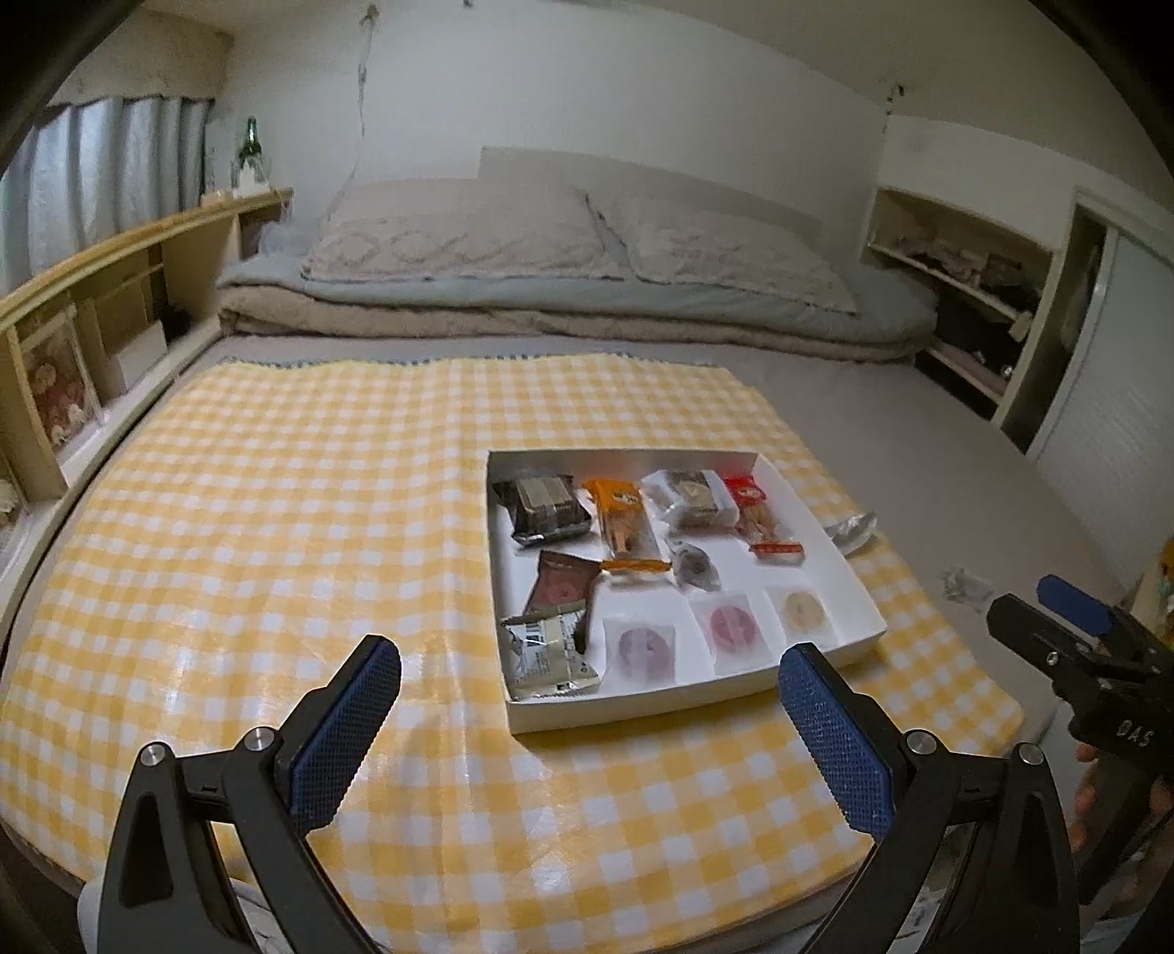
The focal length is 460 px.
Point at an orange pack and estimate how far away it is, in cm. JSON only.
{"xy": [624, 525], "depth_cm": 47.3}
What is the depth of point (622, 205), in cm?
116.0
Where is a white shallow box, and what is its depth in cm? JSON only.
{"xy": [851, 579], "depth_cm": 43.0}
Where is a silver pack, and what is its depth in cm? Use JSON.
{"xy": [547, 652], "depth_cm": 37.5}
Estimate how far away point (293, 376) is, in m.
0.666
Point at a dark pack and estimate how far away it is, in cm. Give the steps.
Location: (543, 505)
Edge pixels: (509, 517), (577, 498)
Size in pixels = √((577 − 509)² + (517 − 498)²) = 71 px
Real size ≈ 7.5 cm
Distance = focal length × real size ÷ size in pixels = 460 × 7.5 ÷ 71 = 48.6 cm
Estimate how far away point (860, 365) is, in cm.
111.6
